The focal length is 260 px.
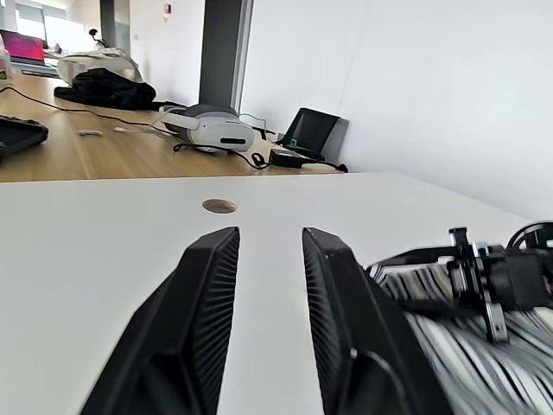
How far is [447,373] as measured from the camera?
18.8cm

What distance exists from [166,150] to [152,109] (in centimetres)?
57.4

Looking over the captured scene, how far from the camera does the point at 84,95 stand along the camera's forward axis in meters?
0.880

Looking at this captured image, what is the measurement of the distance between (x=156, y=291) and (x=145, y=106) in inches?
44.56

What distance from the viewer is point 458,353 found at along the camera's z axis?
0.206 m

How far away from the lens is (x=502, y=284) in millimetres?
213

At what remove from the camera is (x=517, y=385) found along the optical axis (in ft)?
0.624

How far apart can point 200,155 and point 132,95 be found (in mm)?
575

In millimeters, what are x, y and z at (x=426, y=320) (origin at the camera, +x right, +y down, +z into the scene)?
(130, 87, 232)

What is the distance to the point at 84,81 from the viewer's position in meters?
0.932

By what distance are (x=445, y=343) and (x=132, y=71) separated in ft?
5.173

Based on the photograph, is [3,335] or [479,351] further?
[479,351]

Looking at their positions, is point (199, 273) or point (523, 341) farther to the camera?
point (523, 341)

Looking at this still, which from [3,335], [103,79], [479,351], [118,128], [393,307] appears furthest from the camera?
[103,79]

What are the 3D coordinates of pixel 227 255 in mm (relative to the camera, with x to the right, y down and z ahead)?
(-15, 10, 77)

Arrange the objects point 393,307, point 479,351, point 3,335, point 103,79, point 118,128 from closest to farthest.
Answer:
point 393,307 < point 3,335 < point 479,351 < point 118,128 < point 103,79

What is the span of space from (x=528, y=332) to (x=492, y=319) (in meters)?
0.073

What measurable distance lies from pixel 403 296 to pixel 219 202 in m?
0.271

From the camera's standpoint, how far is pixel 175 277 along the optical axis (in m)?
0.065

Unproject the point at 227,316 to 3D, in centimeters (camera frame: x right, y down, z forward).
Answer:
(-1.5, 2.7, 7.4)

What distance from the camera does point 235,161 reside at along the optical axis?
24.96 inches

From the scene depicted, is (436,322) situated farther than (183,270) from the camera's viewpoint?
Yes

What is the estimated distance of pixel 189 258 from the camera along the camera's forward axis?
70 mm
